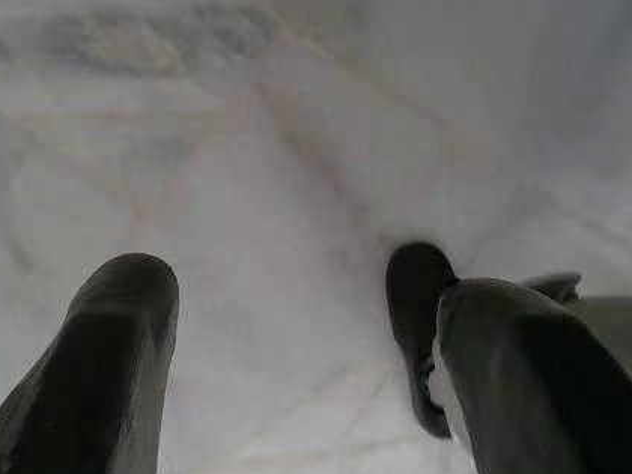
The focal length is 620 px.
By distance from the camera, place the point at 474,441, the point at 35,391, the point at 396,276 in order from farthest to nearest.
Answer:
1. the point at 396,276
2. the point at 474,441
3. the point at 35,391

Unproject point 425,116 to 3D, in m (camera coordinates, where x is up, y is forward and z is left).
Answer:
(0.124, 0.643, -0.111)

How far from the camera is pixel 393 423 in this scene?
650mm

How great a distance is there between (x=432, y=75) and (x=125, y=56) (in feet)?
1.072

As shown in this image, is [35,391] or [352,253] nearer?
[35,391]

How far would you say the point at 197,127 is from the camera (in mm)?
647

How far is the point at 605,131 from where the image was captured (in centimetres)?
64.3

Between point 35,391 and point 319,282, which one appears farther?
point 319,282

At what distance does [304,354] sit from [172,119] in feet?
0.942

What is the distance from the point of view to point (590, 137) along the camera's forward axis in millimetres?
643

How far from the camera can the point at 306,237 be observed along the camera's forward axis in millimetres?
649

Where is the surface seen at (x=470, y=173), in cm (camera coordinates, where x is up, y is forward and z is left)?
(6.5, 64.5, -15.6)

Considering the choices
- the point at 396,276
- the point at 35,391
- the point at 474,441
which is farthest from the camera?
the point at 396,276

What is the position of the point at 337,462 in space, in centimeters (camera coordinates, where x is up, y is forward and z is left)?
(-23.6, 65.2, -2.2)

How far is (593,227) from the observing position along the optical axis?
64.5 centimetres

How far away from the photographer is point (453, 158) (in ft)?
2.114

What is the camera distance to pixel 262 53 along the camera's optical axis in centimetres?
64.4

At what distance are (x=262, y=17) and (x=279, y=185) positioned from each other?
180mm

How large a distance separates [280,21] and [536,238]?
13.60 inches

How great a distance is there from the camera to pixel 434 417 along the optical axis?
0.637m

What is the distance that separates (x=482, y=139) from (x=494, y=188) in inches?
2.05

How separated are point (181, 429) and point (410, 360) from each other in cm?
25.4

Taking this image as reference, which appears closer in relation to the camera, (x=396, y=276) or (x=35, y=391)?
(x=35, y=391)
